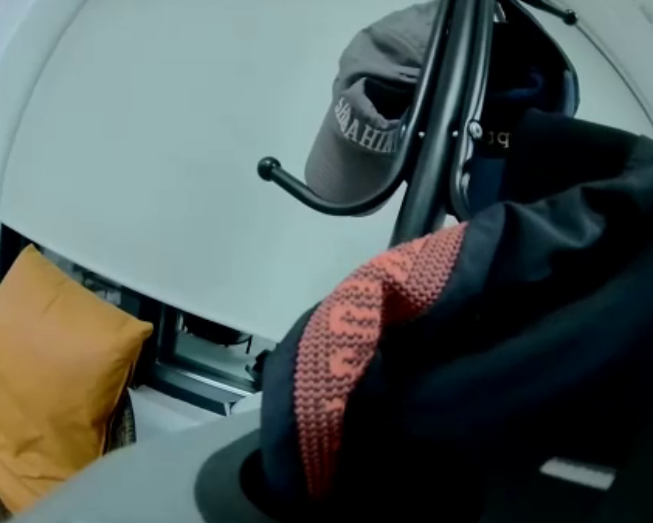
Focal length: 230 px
Input: Along the viewing direction, how far away is the grey cap @ (371, 126)? (Unit: metres) Leave out the unit.
Output: 0.184
Input: Which would the camera see as farther away: pixel (441, 81) or pixel (304, 211)?
Output: pixel (304, 211)
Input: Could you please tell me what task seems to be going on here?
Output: Handling clothing on a coat rack
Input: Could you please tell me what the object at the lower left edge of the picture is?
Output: It is a mustard-yellow cushion.
Input: So how far away from us is pixel (171, 418) in this picture? (Unit: metres) Leave out the unit.
Output: 0.538
Input: How far apart, point to point, are pixel (205, 351) and the grey cap @ (371, 126)? (Unit: metres) Leave out the unit.
Output: 1.036
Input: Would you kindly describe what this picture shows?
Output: A black coat rack holds a cap and dark clothing with a coral-coloured patterned band, with a pale surface behind it and a mustard-yellow cushion off to one side.
